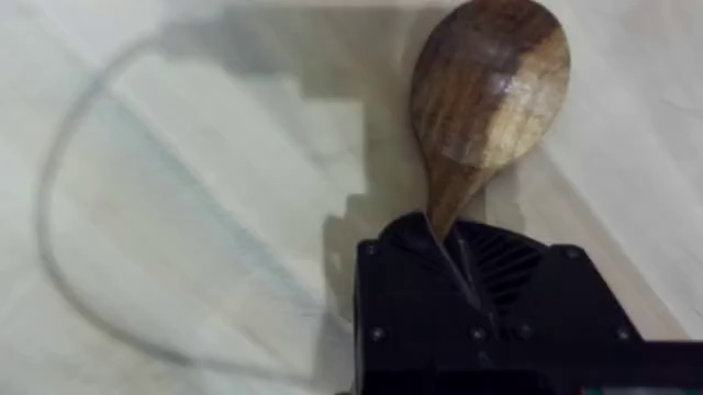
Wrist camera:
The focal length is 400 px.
(1) What's the straight distance from the point at (236, 271) over to the point at (534, 181)? (in centimeters) A rough figure will do. Just the number.
Solution: 16
(2) Distance of the point at (101, 348) from the lens? (in centimeters) A rough figure will do. Just the number.
Solution: 22
(3) Measure the point at (101, 348) to the point at (383, 89), straight line. (in centimeters) A rough figure will do. Just the number.
Solution: 20
